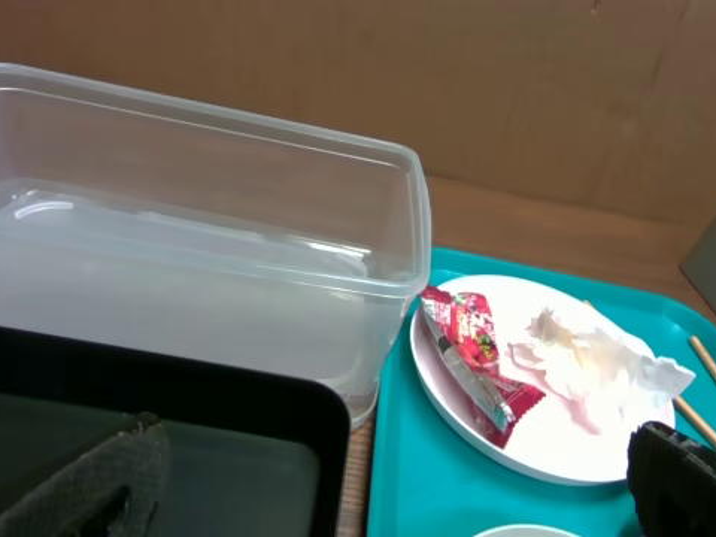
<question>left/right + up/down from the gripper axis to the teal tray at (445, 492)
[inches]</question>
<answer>1.0 right; 6.0 down</answer>
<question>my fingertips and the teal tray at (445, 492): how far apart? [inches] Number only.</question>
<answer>7.5</answer>
